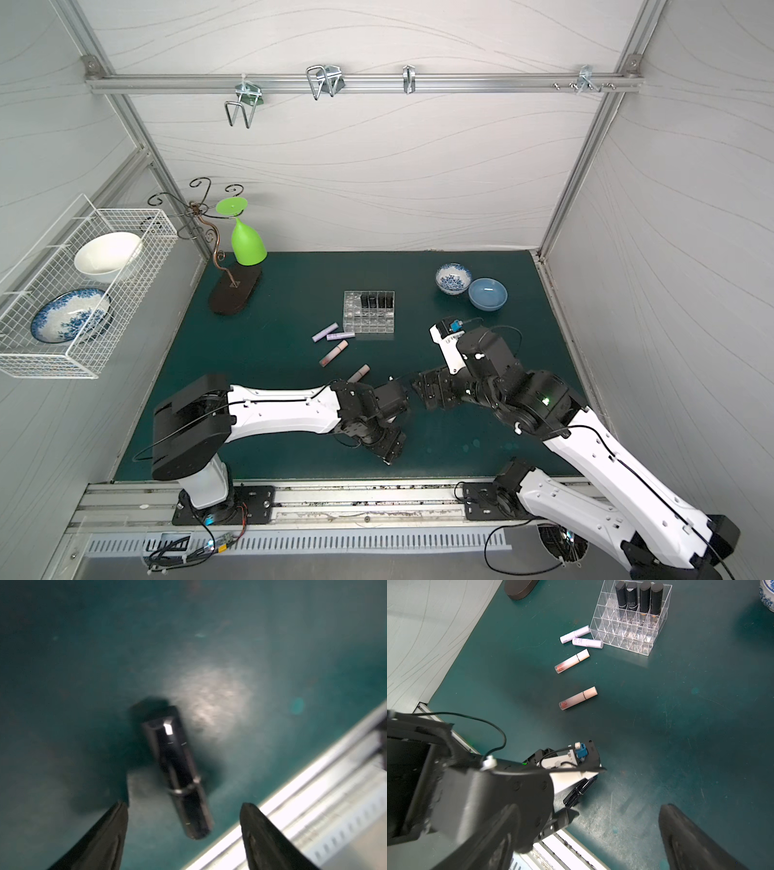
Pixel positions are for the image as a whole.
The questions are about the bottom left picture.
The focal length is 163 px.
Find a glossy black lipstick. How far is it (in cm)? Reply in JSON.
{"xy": [177, 771], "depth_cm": 8.6}
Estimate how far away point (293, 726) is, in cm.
11.5
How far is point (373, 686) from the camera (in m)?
0.123
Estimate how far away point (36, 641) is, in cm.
6.6
